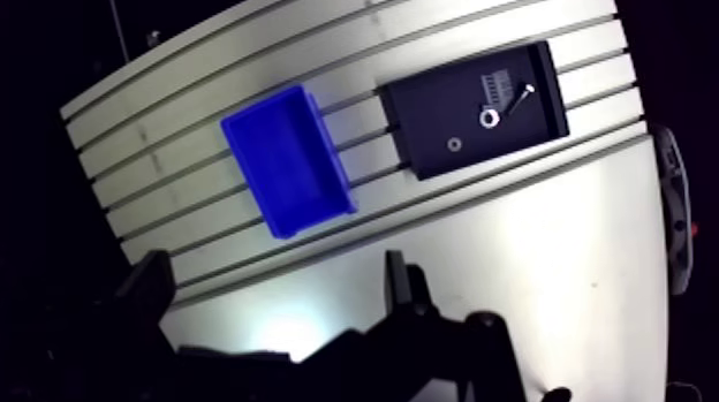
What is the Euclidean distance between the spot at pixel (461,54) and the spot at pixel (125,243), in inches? Straight line: 21.6 inches.
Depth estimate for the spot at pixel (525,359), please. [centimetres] It's roughly 62.8 centimetres from the lens.
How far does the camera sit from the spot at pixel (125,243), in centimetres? It's roughly 60.1 centimetres from the lens.
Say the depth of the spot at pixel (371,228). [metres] Depth: 0.589 metres.
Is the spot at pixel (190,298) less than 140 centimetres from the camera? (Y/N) Y
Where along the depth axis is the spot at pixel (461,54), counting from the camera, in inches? I'd say 20.5 inches.
